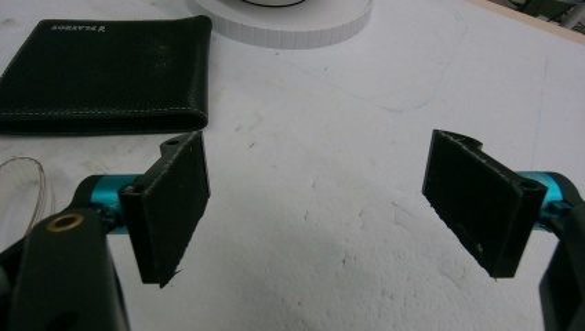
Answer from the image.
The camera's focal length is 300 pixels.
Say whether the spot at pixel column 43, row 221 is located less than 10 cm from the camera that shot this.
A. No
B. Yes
B. Yes
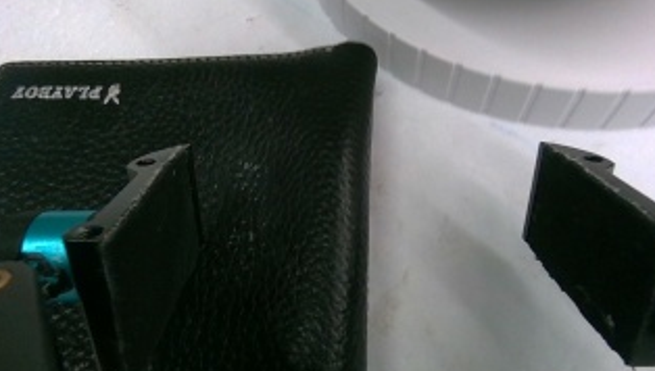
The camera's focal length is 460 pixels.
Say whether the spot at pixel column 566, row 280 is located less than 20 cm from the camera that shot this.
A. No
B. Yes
B. Yes
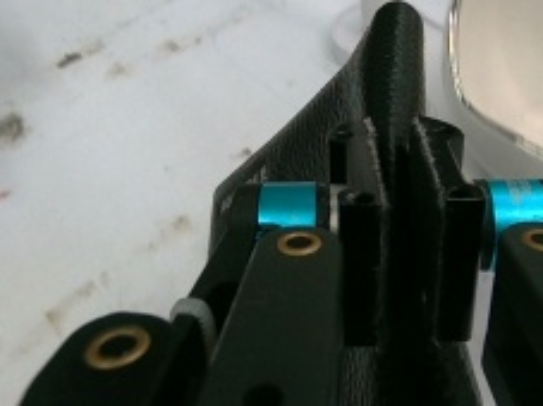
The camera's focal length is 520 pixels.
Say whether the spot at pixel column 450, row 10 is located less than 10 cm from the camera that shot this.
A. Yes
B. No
B. No
